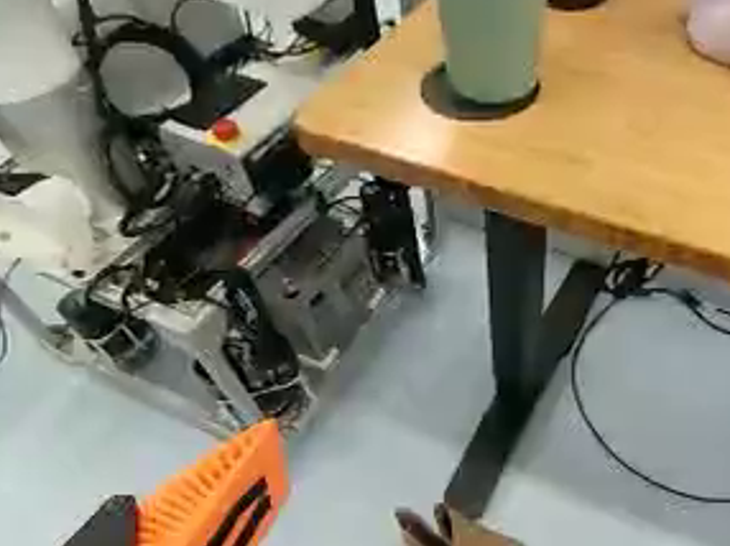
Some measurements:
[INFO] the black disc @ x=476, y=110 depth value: 0.447 meters
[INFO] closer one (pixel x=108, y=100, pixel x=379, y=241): pixel x=108, y=100
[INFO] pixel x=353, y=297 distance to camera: 1.099 meters
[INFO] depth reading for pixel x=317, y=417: 1.123 meters
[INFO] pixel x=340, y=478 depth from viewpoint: 1.033 meters
